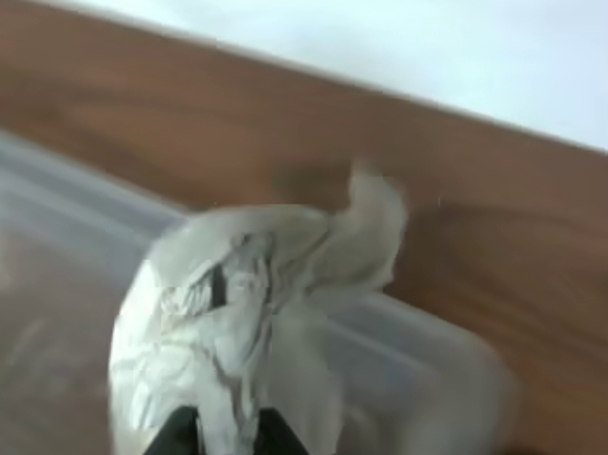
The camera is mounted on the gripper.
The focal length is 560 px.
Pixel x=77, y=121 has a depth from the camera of 0.385 metres.
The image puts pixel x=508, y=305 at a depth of 0.346 metres.
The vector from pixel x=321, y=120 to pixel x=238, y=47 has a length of 0.087 metres.
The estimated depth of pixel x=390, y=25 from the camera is 0.371 metres.
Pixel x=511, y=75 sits 0.376 metres from the camera.
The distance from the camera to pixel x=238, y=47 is 0.422 metres.
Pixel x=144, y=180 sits 0.365 metres from the camera.
